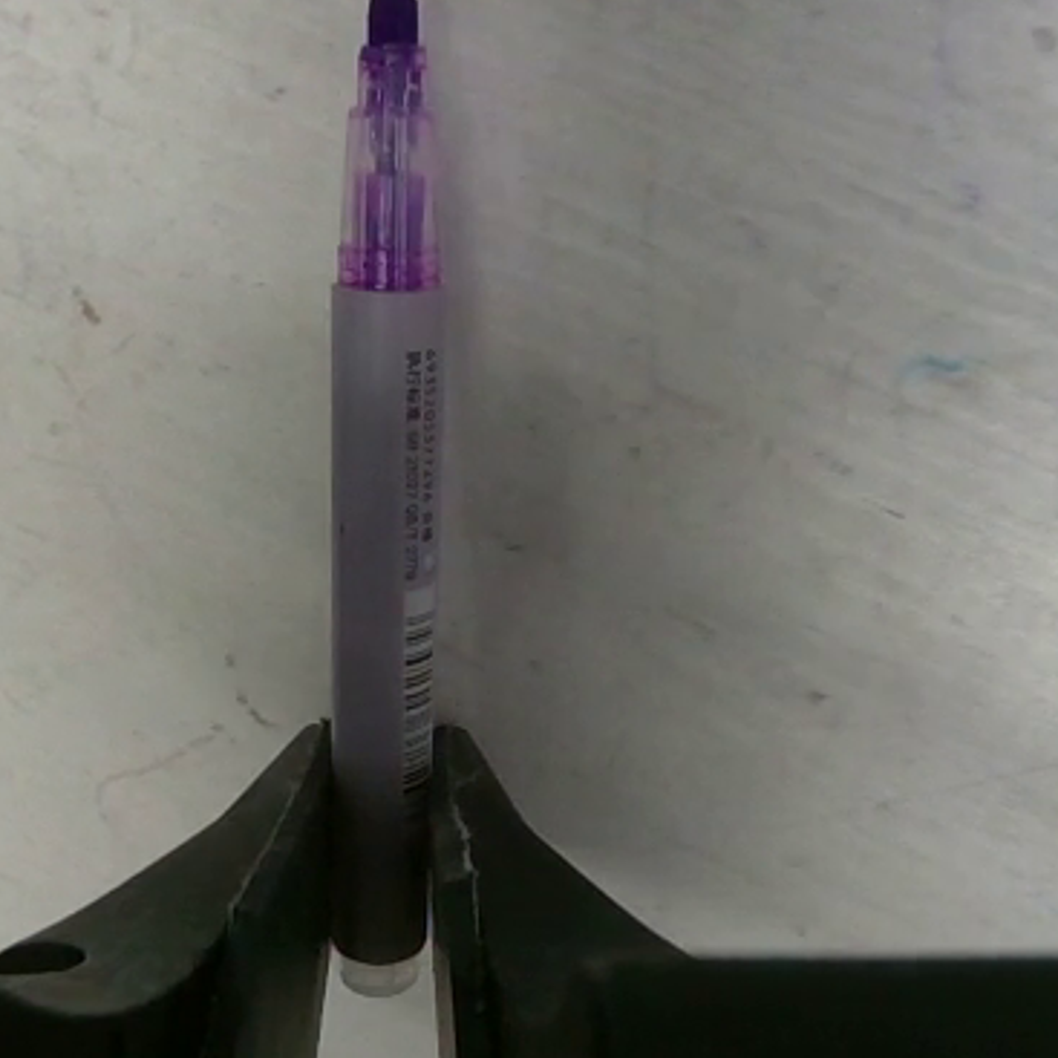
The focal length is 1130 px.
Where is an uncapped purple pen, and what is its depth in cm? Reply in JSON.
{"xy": [381, 474], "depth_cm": 11.5}
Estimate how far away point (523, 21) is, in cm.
10.5
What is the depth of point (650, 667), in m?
0.133
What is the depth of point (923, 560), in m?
0.117
